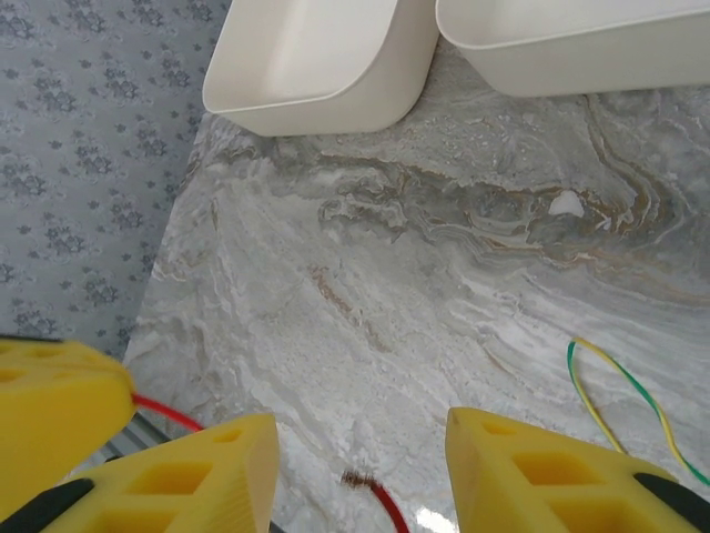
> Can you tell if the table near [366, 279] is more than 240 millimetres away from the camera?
yes
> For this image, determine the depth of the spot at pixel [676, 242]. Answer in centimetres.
24.0 centimetres
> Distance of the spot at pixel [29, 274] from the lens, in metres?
0.552 metres
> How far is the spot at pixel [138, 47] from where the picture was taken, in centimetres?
61.6 centimetres
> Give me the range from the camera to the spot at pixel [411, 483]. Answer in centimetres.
29.8 centimetres
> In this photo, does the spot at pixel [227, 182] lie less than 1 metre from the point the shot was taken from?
yes
